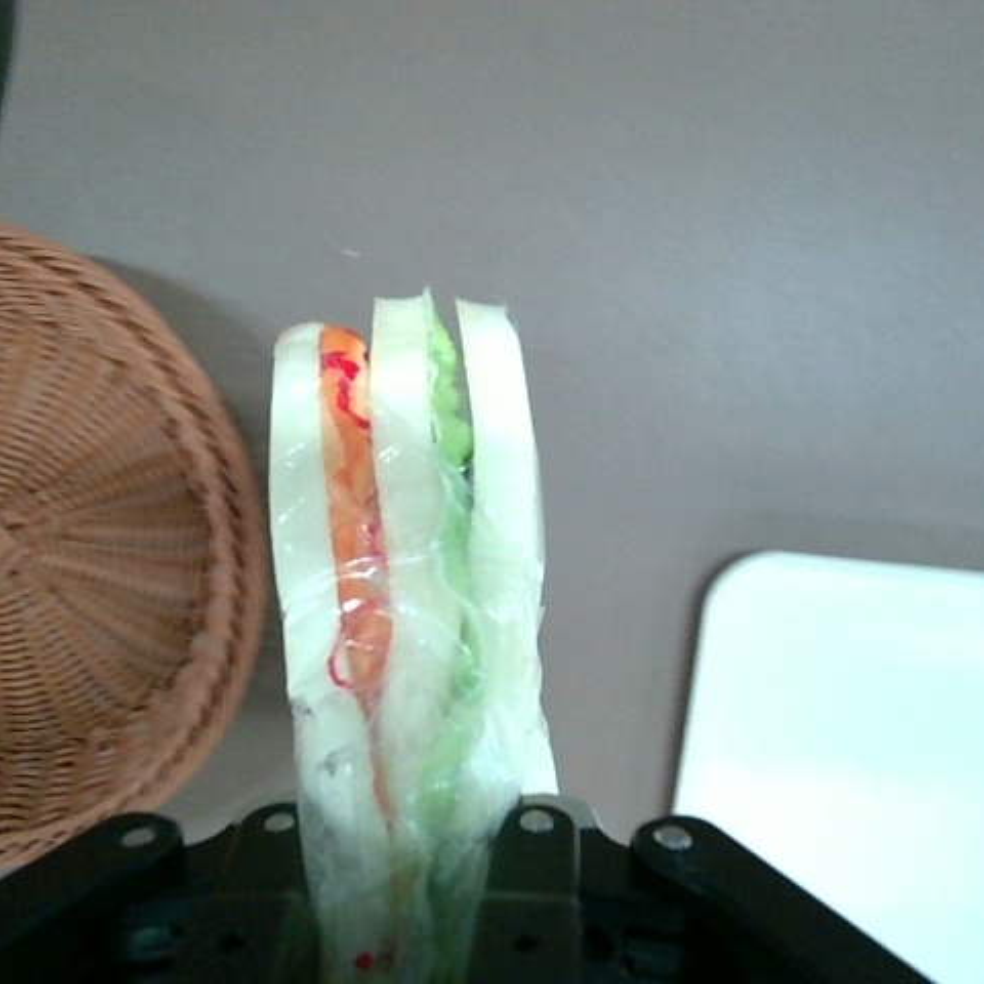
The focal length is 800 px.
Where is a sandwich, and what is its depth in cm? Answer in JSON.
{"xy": [408, 618], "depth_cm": 13.3}
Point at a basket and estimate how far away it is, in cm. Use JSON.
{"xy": [19, 595], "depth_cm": 38.2}
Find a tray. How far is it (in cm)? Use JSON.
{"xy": [919, 761], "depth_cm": 40.6}
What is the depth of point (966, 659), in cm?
39.7
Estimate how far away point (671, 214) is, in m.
0.370
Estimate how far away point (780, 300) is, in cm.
37.5
